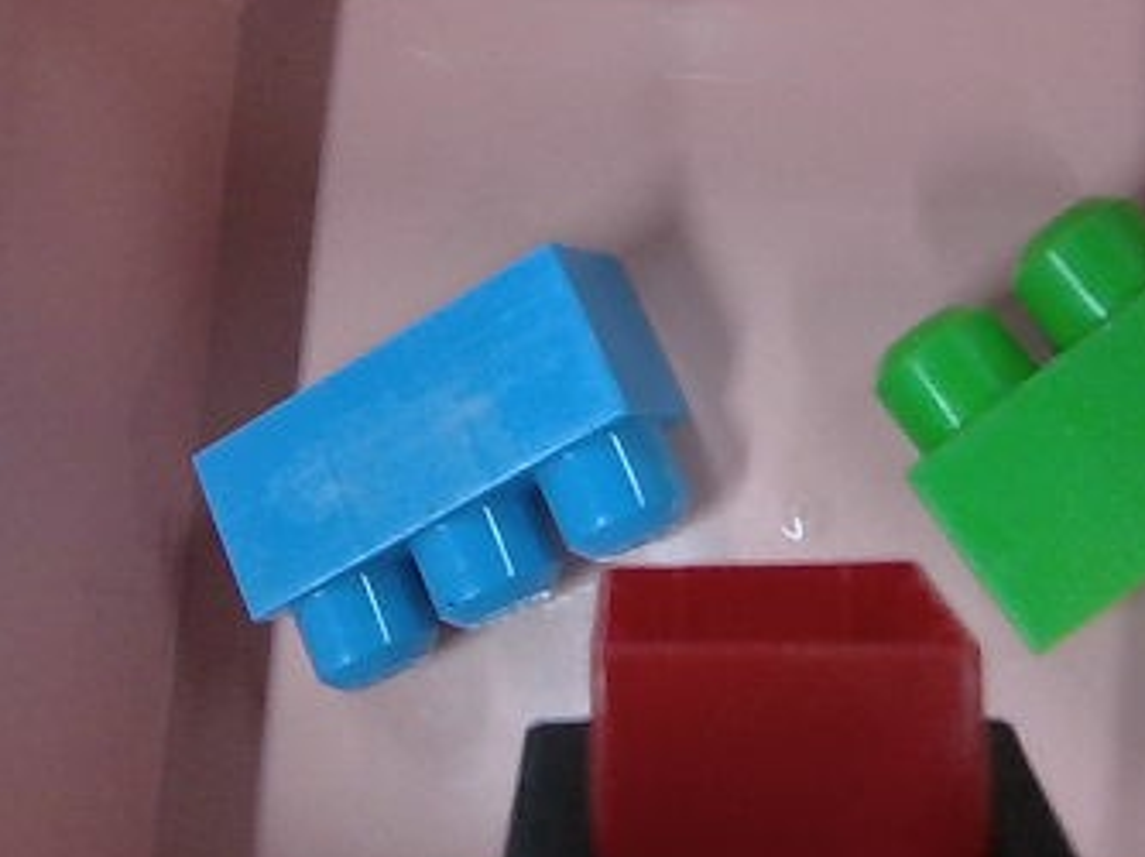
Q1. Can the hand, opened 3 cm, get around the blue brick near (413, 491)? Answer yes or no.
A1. No

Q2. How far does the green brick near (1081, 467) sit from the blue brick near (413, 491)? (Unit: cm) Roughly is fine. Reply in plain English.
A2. The Euclidean distance from the blue brick near (413, 491) to the green brick near (1081, 467) measures 13 cm.

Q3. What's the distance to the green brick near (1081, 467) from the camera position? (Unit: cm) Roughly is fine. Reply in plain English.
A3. The z-distance from the camera to the green brick near (1081, 467) is 27 cm.

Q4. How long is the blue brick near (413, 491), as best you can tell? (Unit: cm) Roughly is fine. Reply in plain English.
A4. The true length of the blue brick near (413, 491), not its pixel size, is 10 cm.

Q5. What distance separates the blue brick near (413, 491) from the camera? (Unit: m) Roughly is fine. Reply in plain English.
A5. In camera coordinates, the blue brick near (413, 491) has a depth of 0.32 m.

